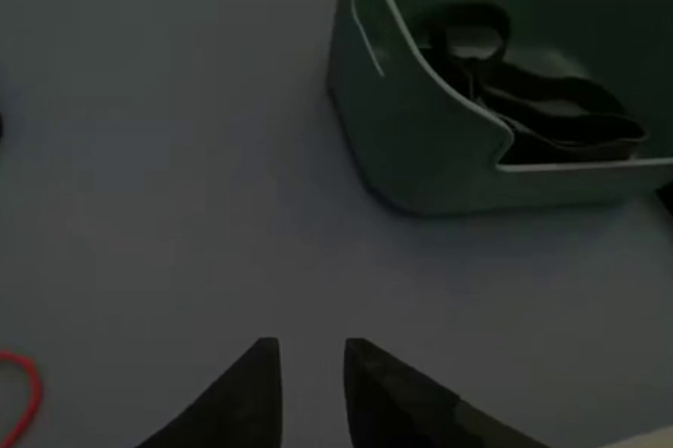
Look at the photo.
Q: Tell me the along-axis distance from the gripper's tips to the teal basket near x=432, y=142.
A: Roughly 9.6cm.
Q: Am I supposed to move up or down in my camera frame to point at the teal basket?
A: Up.
Q: For alignment with the teal basket, what lateral step should the arm take?
A: 5.1cm right.
